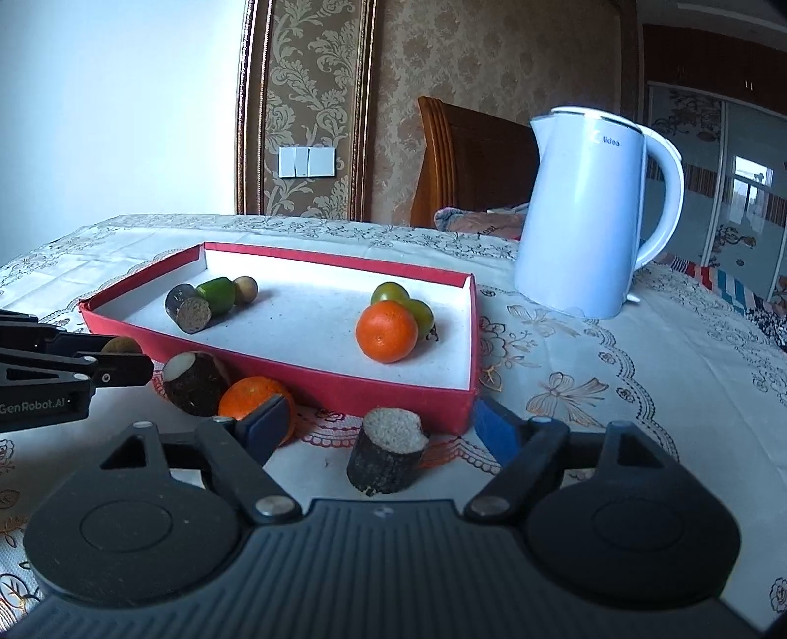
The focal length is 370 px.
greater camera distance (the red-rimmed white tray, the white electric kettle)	The white electric kettle.
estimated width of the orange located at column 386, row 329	4.3 cm.
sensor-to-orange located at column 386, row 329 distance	24.5 cm.
